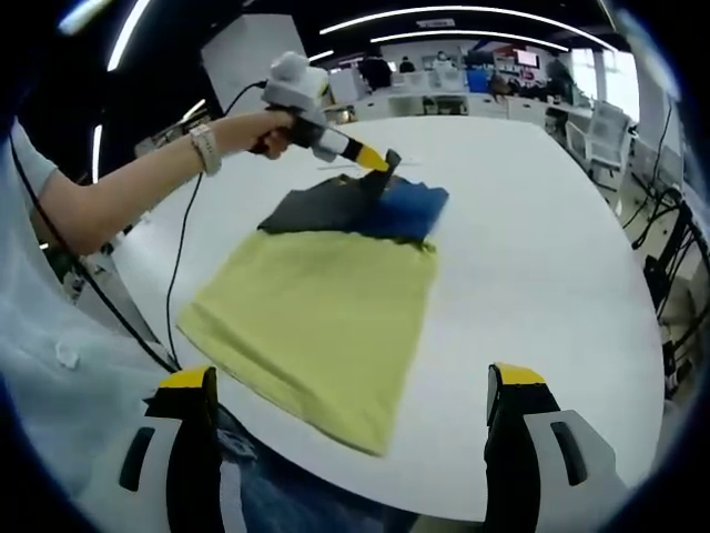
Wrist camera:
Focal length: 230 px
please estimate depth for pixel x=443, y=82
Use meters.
1.650 m
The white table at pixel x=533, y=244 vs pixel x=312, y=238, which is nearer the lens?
the white table at pixel x=533, y=244
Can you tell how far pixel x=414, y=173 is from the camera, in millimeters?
458 mm
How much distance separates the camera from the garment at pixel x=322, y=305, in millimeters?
269 mm
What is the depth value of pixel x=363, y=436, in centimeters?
15.5 cm
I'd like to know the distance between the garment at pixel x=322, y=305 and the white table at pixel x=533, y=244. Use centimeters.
29.0 cm
